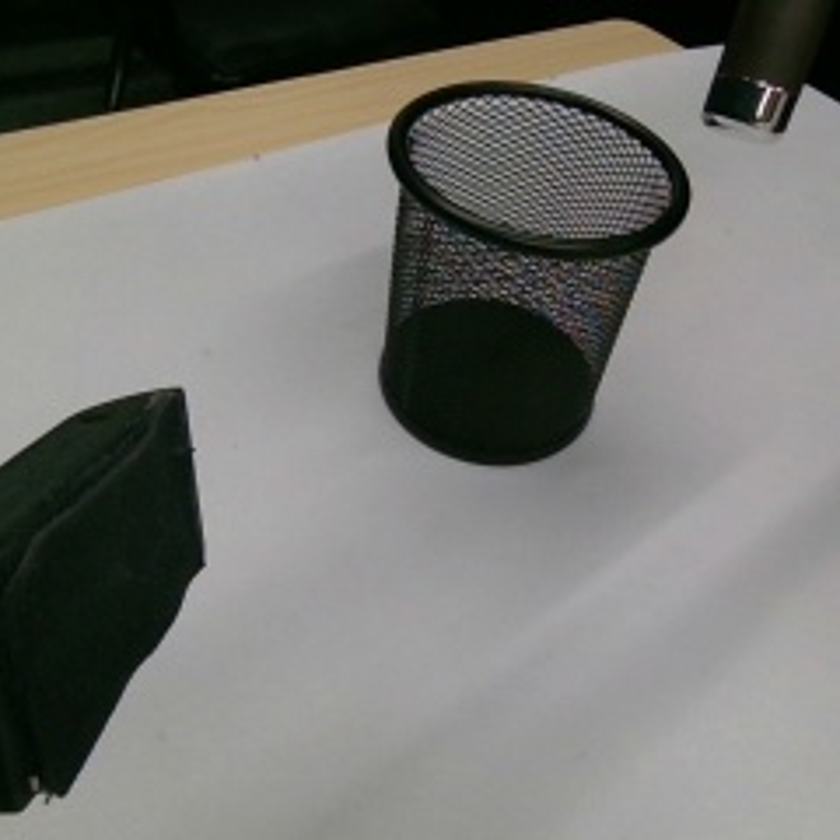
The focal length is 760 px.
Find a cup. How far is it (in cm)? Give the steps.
Location: (544, 183)
Edges: (529, 461), (541, 87)
Size in pixels = √((541 − 529)² + (461 − 87)²) = 374 px
Physical size ≈ 12.7 cm
Distance = focal length × physical size ÷ size in pixels = 760 × 12.7 ÷ 374 = 25.8 cm
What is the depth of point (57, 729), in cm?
6.2
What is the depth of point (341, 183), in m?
0.368
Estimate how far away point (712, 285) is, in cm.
36.6
